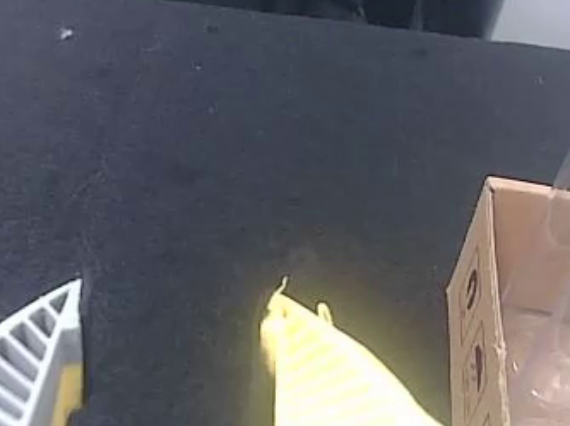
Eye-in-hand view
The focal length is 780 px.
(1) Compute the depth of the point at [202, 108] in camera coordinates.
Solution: 39.0 cm
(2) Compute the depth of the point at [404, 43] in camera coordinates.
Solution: 47.2 cm
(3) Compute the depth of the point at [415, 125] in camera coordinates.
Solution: 40.5 cm
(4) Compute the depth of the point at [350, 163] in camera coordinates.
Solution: 37.3 cm
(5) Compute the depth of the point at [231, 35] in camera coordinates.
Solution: 45.1 cm
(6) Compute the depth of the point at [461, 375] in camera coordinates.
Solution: 27.6 cm
